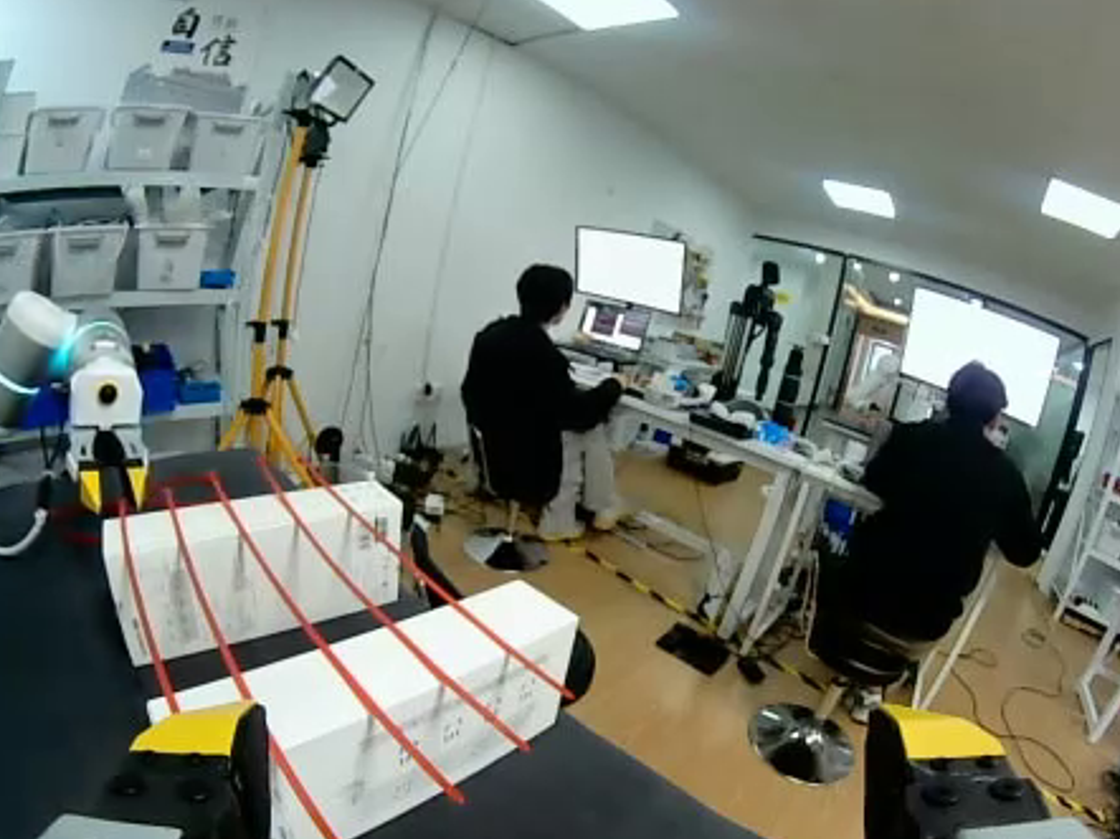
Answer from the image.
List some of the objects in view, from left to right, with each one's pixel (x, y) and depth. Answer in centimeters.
1. white storage bin: [168, 254]; 127.1 cm
2. white storage bin: [221, 143]; 127.7 cm
3. white box: [247, 607]; 39.0 cm
4. computer monitor: [619, 328]; 254.1 cm
5. computer monitor: [637, 269]; 235.6 cm

